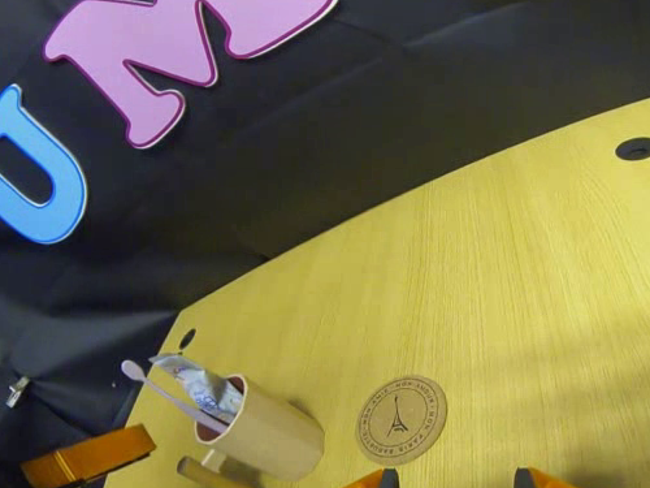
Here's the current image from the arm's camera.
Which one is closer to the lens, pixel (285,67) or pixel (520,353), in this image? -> pixel (520,353)
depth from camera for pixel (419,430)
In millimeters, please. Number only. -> 306
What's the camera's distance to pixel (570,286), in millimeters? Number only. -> 319
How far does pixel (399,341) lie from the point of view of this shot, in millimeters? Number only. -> 419
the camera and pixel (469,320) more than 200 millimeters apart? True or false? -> true
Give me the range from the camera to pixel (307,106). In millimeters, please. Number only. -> 581
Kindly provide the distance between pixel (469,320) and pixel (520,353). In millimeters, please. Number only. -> 76
